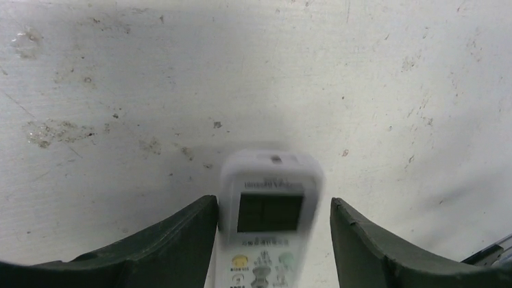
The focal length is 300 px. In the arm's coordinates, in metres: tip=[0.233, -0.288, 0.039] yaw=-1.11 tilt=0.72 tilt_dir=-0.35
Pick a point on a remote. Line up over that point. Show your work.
Remote: at (260, 264)
Where the gripper would land: (273, 201)
Error right in the image: about -0.009 m
Error up in the image: about -0.036 m
Image right, in the arm's axes = (cos(yaw), sin(yaw)) = (cos(-1.11), sin(-1.11)) = (0.445, -0.896)
Image up, in the arm's axes = (-sin(yaw), cos(yaw)) = (0.896, 0.445)
Move = error right * image right + error up * image up = -0.009 * (0.445, -0.896) + (-0.036) * (0.896, 0.445) = (-0.036, -0.008) m
Goal = tip + move = (0.233, -0.288) + (-0.036, -0.008) = (0.197, -0.296) m
Distance to move = sqrt((-0.036)^2 + (-0.008)^2) = 0.037 m
Already lined up (within 0.02 m)? 0.037 >= 0.02, so no
